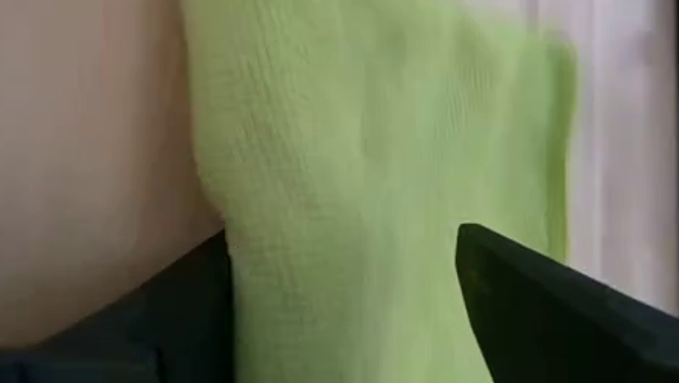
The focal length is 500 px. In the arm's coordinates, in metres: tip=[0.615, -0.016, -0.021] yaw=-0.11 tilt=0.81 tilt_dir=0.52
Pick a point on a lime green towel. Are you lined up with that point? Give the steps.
Lime green towel: pixel (384, 100)
Where the gripper would land if it went straight down: (346, 251)
Offset right in the image ≈ 0.021 m
Offset up in the image ≈ 0.038 m
Image right, in the arm's axes = (cos(yaw), sin(yaw)) = (cos(-0.11), sin(-0.11)) = (0.994, -0.110)
Image up, in the arm's axes = (-sin(yaw), cos(yaw)) = (0.110, 0.994)
Move = offset right × image right + offset up × image up = 0.021 × (0.994, -0.110) + 0.038 × (0.110, 0.994) = (0.025, 0.035) m
New position = tip + move = (0.615, -0.016) + (0.025, 0.035) = (0.640, 0.019) m
Length of the move = √(0.025² + 0.035²) = 0.043 m
Lined up (within 0.02 m)? 0.043 ≥ 0.02, so no
